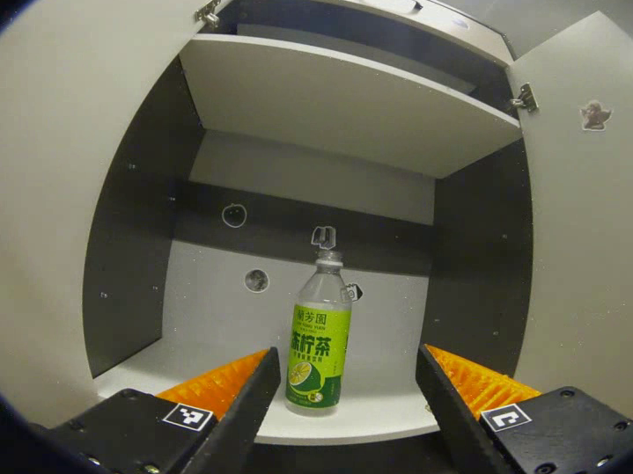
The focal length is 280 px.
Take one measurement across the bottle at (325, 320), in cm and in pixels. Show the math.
True size ≈ 5.8 cm
Endpoints: (292, 316), (350, 323)
Apparent size = √((350 - 292)² + (323 - 316)²) = 58 px
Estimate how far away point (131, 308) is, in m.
0.261
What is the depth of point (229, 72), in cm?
29.1
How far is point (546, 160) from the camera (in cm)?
29.6
